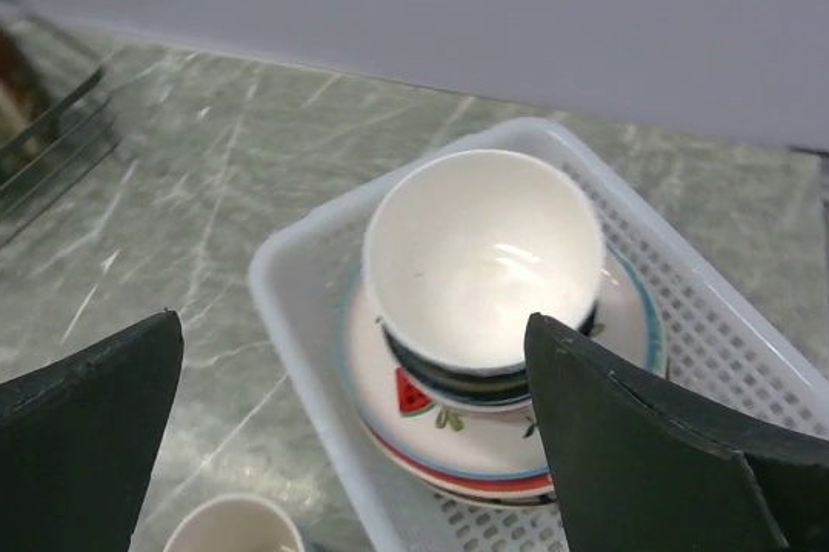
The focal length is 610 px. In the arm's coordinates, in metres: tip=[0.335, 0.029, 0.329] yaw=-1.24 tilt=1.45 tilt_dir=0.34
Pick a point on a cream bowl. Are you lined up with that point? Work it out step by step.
Cream bowl: at (485, 240)
Spot straight below the gripper: (408, 514)
Gap right in the picture ≈ 0.050 m
Gap up in the picture ≈ 0.111 m
Picture right, in the arm's axes = (cos(yaw), sin(yaw)) = (cos(-1.24), sin(-1.24)) = (0.325, -0.946)
Picture up, in the arm's axes = (-sin(yaw), cos(yaw)) = (0.946, 0.325)
Move = gap right * picture right + gap up * picture up = 0.050 * (0.325, -0.946) + 0.111 * (0.946, 0.325) = (0.121, -0.011) m
New position = tip + move = (0.335, 0.029) + (0.121, -0.011) = (0.456, 0.018) m
Length of the move = sqrt(0.121^2 + (-0.011)^2) = 0.121 m
Lined up (within 0.02 m)? 0.121 >= 0.02, so no
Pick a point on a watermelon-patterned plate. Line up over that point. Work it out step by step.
Watermelon-patterned plate: at (491, 448)
Spot straight below the gripper: (408, 514)
Gap right in the picture ≈ 0.053 m
Gap up in the picture ≈ 0.036 m
Picture right, in the arm's axes = (cos(yaw), sin(yaw)) = (cos(-1.24), sin(-1.24)) = (0.325, -0.946)
Picture up, in the arm's axes = (-sin(yaw), cos(yaw)) = (0.946, 0.325)
Move = gap right * picture right + gap up * picture up = 0.053 * (0.325, -0.946) + 0.036 * (0.946, 0.325) = (0.051, -0.038) m
New position = tip + move = (0.335, 0.029) + (0.051, -0.038) = (0.386, -0.009) m
Length of the move = sqrt(0.051^2 + (-0.038)^2) = 0.064 m
Lined up to begin with (within 0.02 m)? 0.064 >= 0.02, so no
